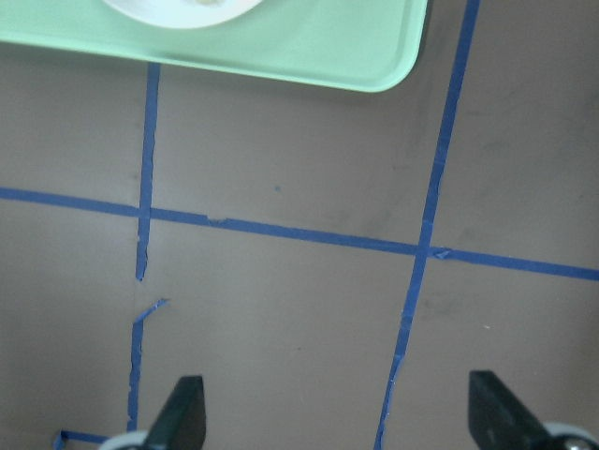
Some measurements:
> How big is the sideways gap from the hand to the plate @ (182, 14), and which way? Use centimetres. Digits only. Positive means right.
-10.4
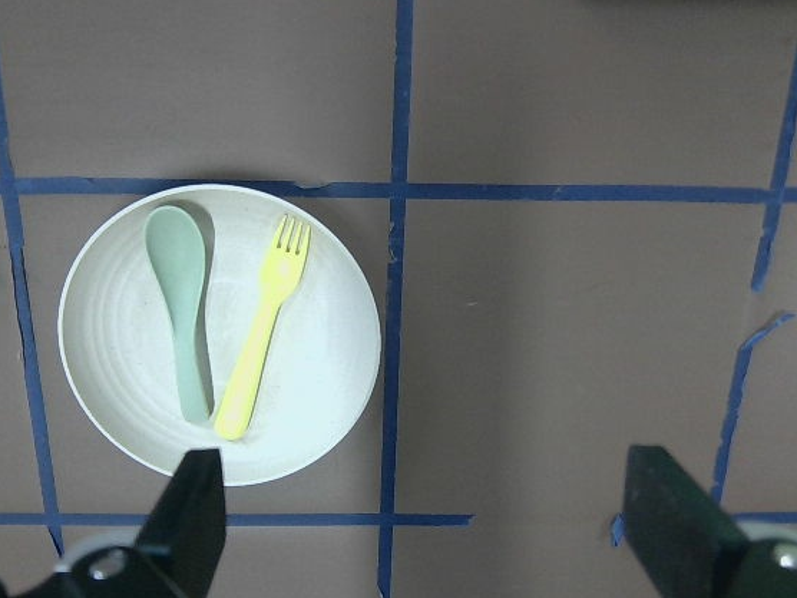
> How big is the sideways gap from the hand to the plate @ (112, 323), and which way? Use centimetres. Digits only. Count right as positive.
-19.0
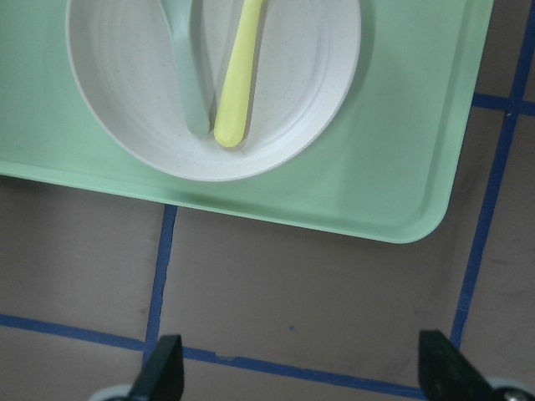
> How big is the sideways gap from the hand to the plate @ (119, 48), and which way? Use centimetres. Digits only. Positive means right.
-12.2
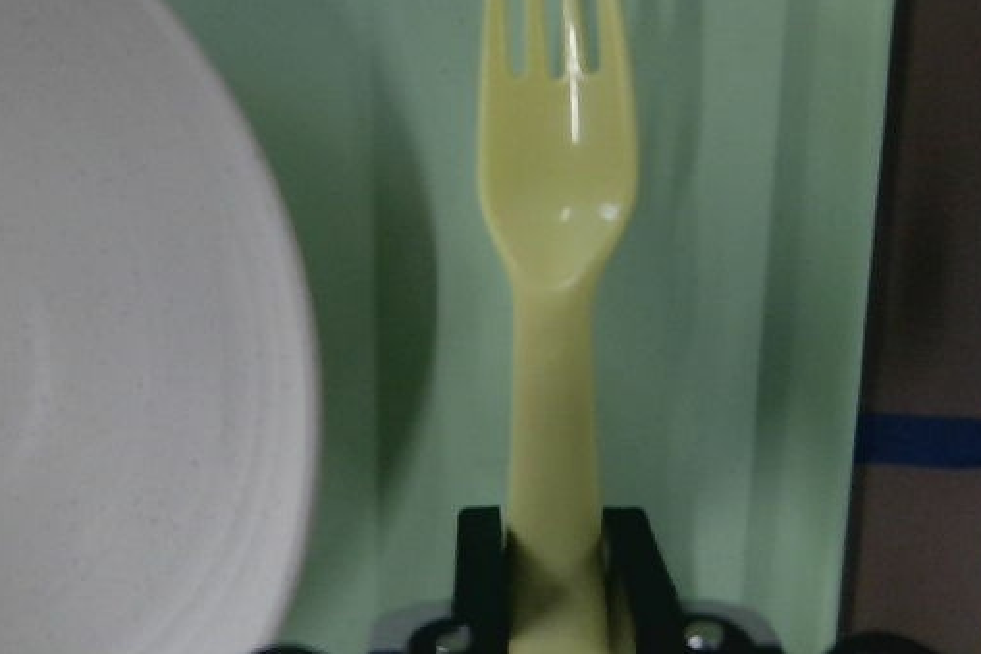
> How big is the sideways gap from the hand to the plate @ (93, 381), and which way? Use centimetres. Digits only. Use signs: + is right.
-9.0
